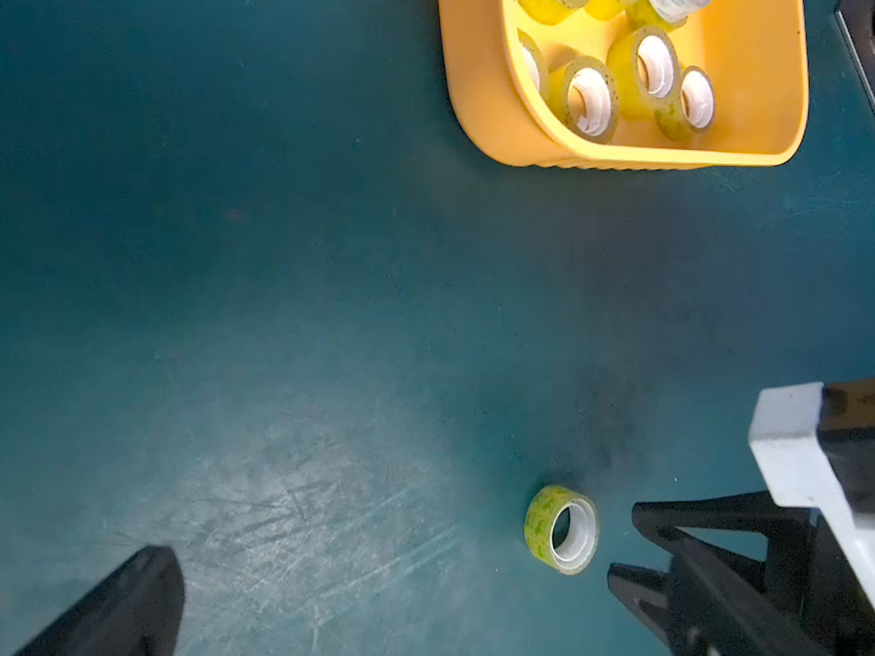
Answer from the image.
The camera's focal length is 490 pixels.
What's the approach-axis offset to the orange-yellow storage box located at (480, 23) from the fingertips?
Roughly 15.9 centimetres
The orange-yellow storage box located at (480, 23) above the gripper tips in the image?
Yes
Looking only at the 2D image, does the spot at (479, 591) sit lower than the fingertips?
Yes
